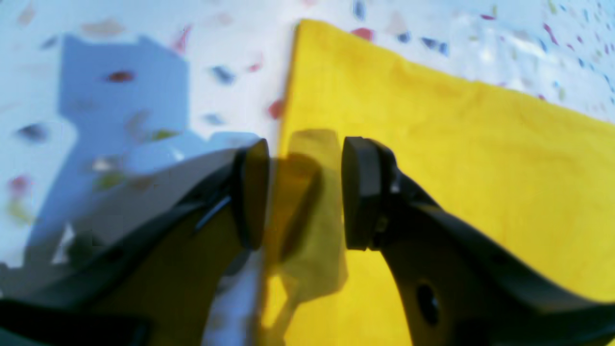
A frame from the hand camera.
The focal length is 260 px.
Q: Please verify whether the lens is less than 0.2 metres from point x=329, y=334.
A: Yes
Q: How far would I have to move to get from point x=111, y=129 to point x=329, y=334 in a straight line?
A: About 0.139 metres
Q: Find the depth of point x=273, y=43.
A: About 0.137 metres
